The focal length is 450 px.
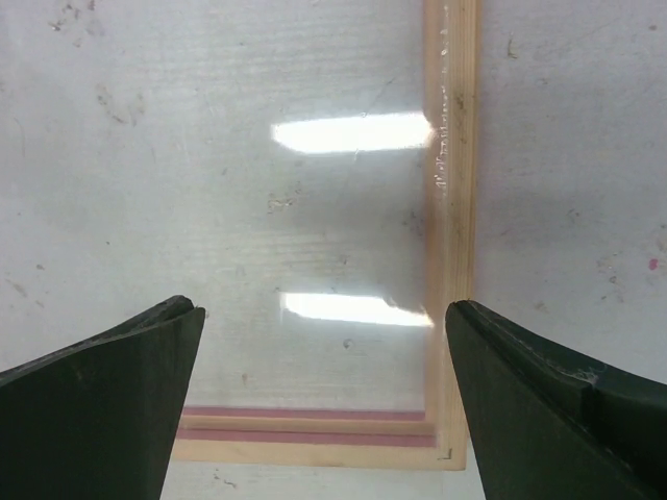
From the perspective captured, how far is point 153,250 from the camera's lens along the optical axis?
233 mm

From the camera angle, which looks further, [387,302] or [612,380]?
[387,302]

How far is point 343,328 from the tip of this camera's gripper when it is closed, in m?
0.089

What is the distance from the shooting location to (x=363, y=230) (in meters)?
0.218

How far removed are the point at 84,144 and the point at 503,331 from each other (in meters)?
0.209

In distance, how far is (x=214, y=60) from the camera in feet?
0.658

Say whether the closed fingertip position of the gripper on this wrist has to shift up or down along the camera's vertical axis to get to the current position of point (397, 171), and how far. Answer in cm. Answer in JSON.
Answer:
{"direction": "up", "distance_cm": 5.4}

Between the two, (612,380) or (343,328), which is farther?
(343,328)

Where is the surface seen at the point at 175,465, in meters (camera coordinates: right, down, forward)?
(-0.098, 0.134, 0.278)

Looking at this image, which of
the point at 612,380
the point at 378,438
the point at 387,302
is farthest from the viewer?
the point at 378,438

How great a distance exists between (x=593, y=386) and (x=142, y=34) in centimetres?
21.6

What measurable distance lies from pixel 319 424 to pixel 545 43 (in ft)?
0.716

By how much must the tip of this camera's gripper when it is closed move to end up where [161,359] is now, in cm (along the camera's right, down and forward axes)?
(-4.0, 1.0, -3.4)

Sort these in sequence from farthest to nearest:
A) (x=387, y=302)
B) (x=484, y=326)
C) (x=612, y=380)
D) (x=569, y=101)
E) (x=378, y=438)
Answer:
(x=378, y=438) → (x=387, y=302) → (x=569, y=101) → (x=484, y=326) → (x=612, y=380)

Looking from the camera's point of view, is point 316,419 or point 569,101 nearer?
point 569,101

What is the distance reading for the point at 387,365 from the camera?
0.784ft

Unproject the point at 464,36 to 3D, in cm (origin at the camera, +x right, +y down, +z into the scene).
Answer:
(5.4, -8.8, 18.6)

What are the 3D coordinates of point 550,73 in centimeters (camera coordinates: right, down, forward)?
(9.1, -7.4, 18.8)

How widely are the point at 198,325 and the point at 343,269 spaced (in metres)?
0.090

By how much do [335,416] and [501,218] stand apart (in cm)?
13.9

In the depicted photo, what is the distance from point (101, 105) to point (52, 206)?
0.061m

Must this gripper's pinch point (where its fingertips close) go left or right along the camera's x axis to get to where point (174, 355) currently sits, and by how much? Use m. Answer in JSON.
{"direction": "left", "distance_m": 0.041}

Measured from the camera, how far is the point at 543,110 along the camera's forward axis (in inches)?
7.59

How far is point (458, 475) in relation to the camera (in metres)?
0.258

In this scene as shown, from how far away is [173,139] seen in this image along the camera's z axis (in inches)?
8.41

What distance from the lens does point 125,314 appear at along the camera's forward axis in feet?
0.811

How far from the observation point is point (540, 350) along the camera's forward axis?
96mm
